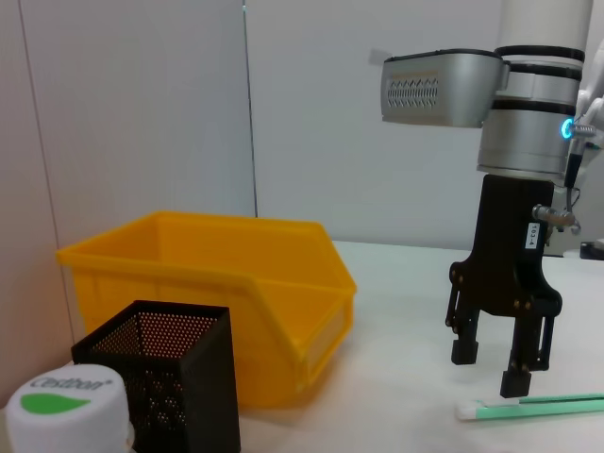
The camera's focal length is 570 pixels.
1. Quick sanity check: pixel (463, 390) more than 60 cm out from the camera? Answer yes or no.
no
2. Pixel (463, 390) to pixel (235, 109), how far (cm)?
51.7 cm
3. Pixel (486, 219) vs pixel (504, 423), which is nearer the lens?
pixel (486, 219)
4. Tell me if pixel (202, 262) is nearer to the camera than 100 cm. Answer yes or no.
yes
